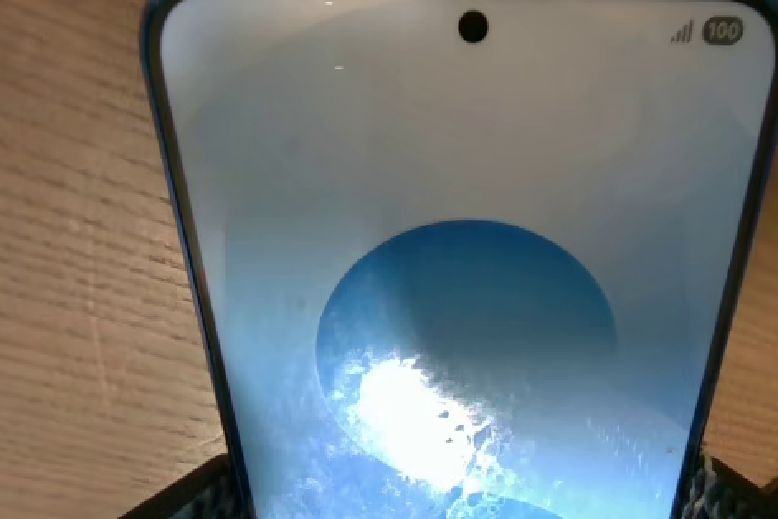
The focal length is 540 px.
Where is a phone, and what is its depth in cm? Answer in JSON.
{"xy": [468, 167], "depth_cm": 7.0}
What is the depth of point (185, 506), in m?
0.073
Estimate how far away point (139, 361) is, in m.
0.111
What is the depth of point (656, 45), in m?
0.064
